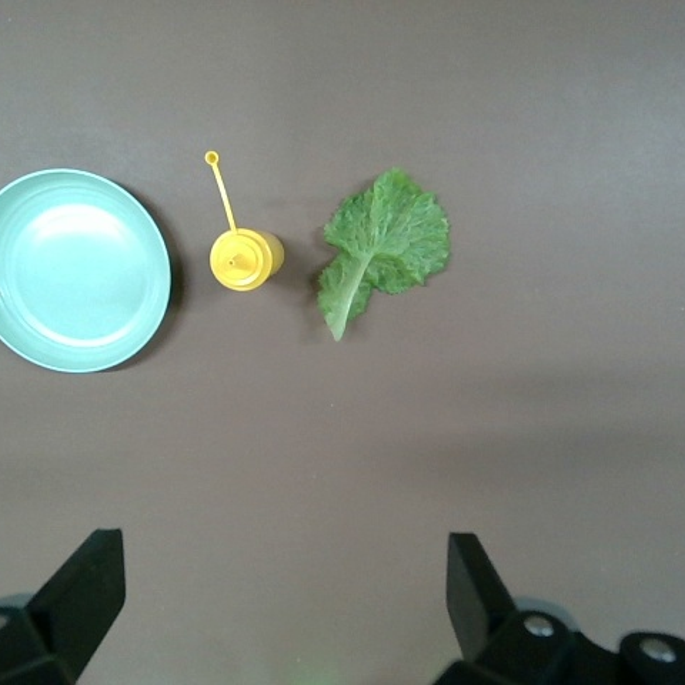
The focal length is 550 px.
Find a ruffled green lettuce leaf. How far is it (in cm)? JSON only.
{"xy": [384, 246], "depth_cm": 53.7}
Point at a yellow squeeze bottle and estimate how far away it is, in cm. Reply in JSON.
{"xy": [246, 259], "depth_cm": 41.3}
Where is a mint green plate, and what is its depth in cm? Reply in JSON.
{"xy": [69, 271], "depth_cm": 55.8}
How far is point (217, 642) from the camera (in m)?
0.643
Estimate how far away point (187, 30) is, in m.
0.522
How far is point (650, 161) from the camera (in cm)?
54.4
